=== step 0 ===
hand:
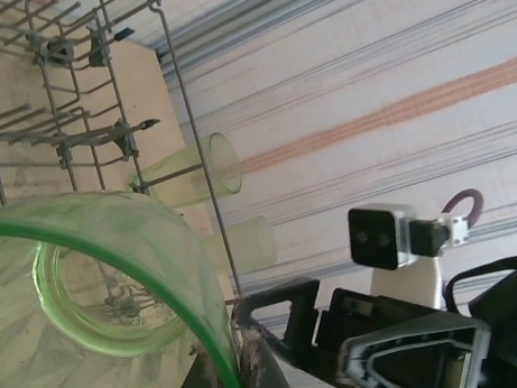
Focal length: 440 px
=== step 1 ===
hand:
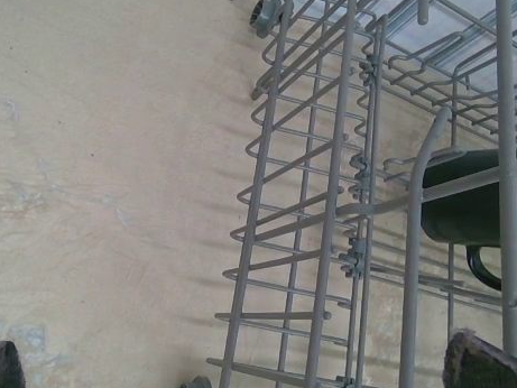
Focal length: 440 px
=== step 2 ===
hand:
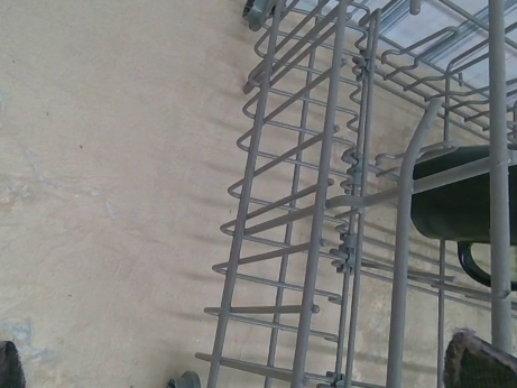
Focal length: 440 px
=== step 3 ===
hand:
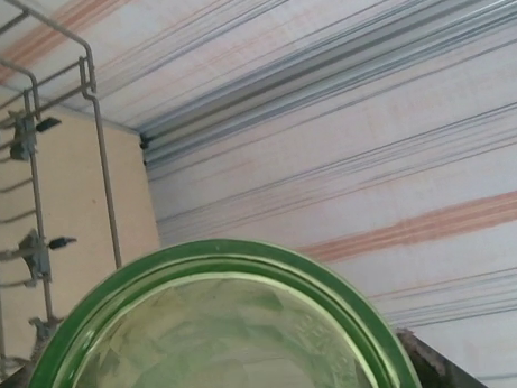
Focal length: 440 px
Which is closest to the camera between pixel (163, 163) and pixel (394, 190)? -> Pixel (394, 190).
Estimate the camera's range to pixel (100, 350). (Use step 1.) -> 28.6 centimetres.
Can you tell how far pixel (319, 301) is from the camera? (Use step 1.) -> 19.3 centimetres.
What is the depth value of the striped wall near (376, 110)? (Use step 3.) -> 61.8 centimetres.
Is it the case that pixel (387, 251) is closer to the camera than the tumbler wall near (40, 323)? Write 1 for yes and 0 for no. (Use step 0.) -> 0
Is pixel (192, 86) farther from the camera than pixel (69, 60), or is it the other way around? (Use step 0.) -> Pixel (192, 86).
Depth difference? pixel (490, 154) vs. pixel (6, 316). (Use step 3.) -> 17.1 centimetres.
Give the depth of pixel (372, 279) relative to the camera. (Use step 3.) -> 60.2 centimetres.
